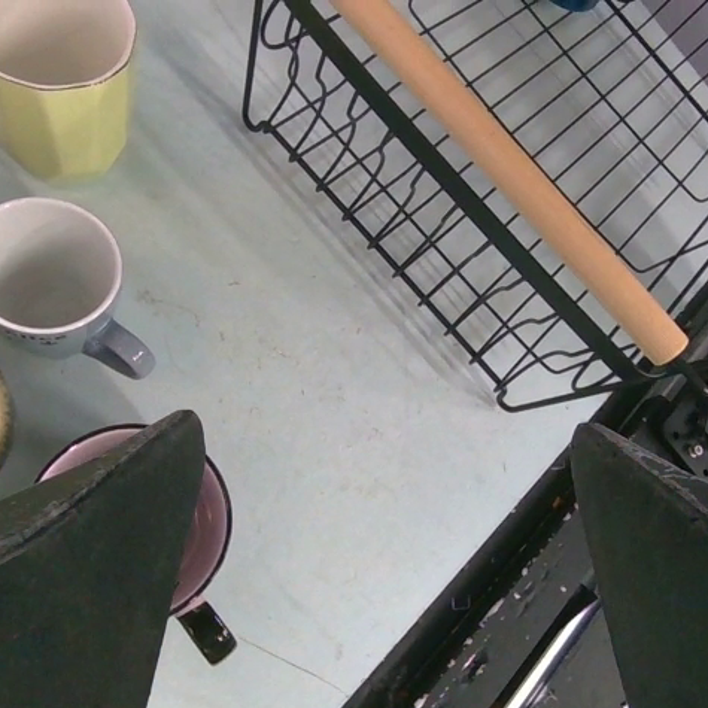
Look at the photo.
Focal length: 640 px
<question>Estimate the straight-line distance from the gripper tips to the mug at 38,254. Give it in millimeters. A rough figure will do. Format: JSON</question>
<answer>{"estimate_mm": 274}</answer>
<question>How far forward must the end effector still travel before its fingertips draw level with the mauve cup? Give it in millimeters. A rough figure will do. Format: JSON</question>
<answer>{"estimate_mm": 13}</answer>
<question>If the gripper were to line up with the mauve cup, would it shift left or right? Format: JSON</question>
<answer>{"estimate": "left"}</answer>
